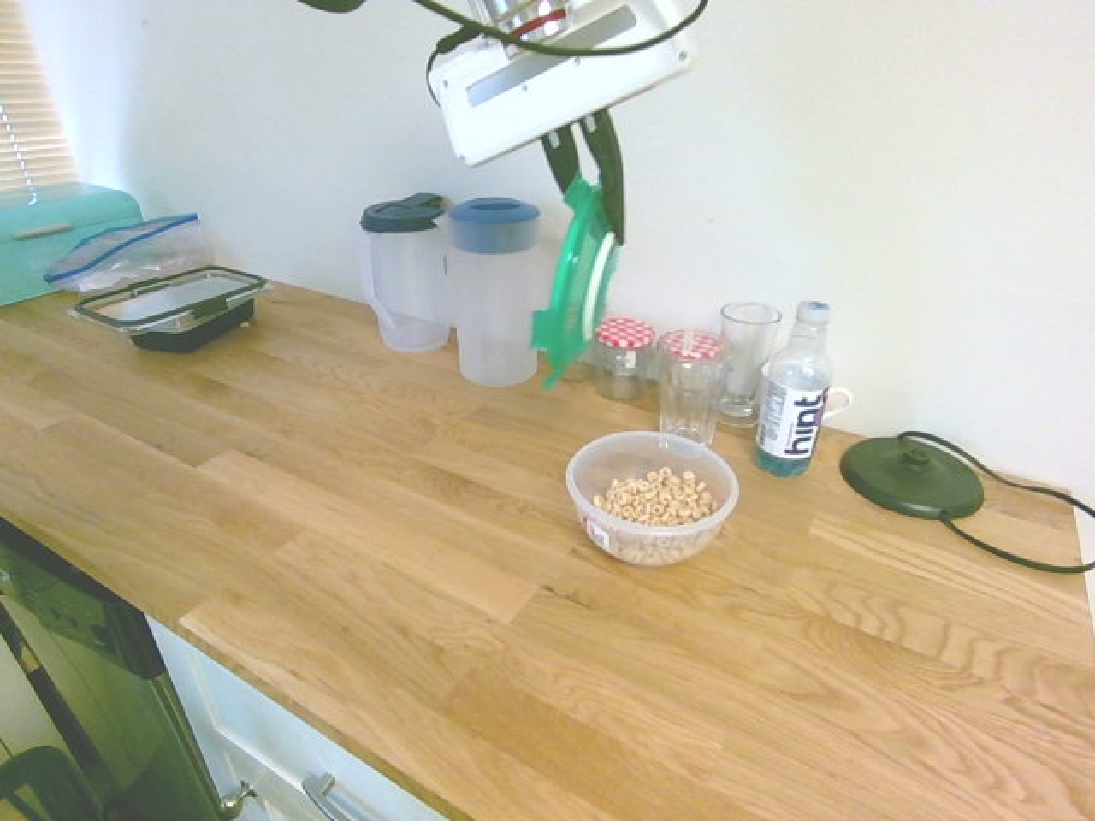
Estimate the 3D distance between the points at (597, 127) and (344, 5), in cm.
19.6
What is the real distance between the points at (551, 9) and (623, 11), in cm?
5.0
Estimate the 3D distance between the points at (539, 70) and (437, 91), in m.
0.089
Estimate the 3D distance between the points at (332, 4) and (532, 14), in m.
0.138
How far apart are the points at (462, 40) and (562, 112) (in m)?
0.100
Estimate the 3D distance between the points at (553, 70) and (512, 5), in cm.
5.1
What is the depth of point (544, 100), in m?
0.497
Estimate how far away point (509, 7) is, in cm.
45.5
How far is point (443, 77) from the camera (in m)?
0.518
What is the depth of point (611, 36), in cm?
46.2
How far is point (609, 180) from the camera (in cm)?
51.1
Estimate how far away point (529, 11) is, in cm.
46.3
